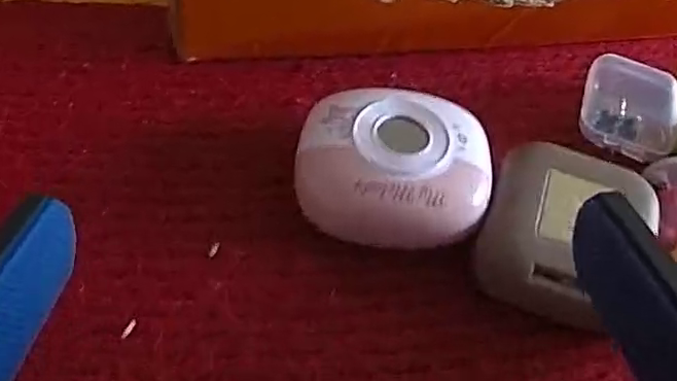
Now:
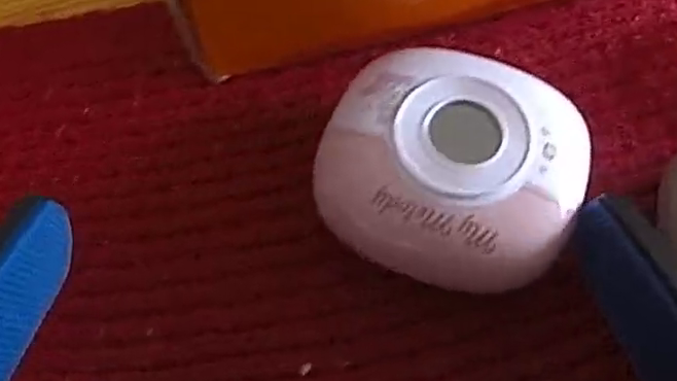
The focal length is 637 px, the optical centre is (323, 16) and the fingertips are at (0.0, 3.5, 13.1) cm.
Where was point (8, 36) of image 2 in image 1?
[31, 6]
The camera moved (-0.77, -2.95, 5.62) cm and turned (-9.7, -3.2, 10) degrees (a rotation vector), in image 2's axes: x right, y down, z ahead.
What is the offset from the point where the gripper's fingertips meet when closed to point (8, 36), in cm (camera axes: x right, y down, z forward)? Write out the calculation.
In image 1: (31, 6)
Lens distortion: noticeable, but triangulation still works here
Corrected for the turn = (31, 6) rotated by (9.7, 3.2, -10) degrees = (64, -54)
Parallax in y = -54 − 36 = -90 px
Pixels from centre = -54 − 16 = -70 px
Depth = (focal length × move down − pixels from centre × move ahead) ÷ parallax = (637 × (-2.95) − (-70) × 5.62) ÷ (-90) = (-1879.15 − (-393.4)) ÷ (-90) = -1485.75 ÷ (-90) = 16.5 cm
Right of the camera ≈ -8.9 cm
Down from the camera ≈ 0.6 cm
From the fingertips = (right, down, depth) − fingertips = (-8.9, 0.6, 16.5) − (0.0, 3.5, 13.1) = (-8.9, -2.9, 3.4) cm
Between the fingers? no
